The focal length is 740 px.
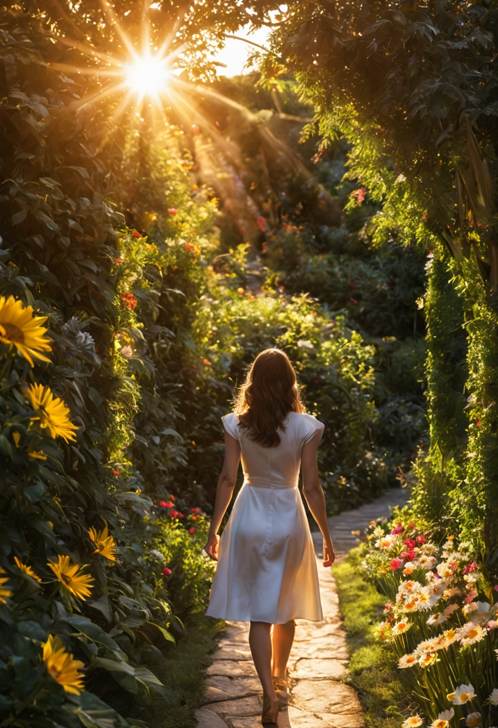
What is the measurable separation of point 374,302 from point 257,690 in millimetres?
10260

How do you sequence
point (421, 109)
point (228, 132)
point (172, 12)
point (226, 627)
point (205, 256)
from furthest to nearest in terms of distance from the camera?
1. point (228, 132)
2. point (205, 256)
3. point (226, 627)
4. point (172, 12)
5. point (421, 109)

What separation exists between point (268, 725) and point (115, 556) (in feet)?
3.26

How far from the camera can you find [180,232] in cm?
599

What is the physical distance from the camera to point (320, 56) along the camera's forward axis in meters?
3.37

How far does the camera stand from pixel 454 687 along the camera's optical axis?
269cm

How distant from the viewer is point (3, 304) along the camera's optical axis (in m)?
1.74

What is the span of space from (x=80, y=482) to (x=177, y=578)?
5.44ft

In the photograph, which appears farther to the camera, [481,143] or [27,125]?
[481,143]

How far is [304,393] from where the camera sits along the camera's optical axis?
29.4 ft

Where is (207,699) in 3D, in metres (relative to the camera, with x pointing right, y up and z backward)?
(-0.19, -1.54, -3.36)

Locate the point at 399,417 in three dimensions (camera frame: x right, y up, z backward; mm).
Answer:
(2241, -794, -10997)

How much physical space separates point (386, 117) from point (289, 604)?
2261 mm

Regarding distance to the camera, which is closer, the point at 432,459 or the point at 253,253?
the point at 432,459

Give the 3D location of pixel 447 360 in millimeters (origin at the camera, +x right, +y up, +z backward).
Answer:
(1277, 25, -4760)

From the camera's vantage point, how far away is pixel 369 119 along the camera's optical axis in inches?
136

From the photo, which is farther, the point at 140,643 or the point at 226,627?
the point at 226,627

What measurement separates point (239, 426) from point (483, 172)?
1.49 meters

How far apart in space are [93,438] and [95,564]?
0.47 m

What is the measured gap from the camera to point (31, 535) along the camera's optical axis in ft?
7.67

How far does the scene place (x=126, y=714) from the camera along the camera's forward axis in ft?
9.74

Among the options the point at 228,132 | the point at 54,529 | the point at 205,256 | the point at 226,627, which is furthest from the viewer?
the point at 228,132

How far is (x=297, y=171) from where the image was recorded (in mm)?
15341
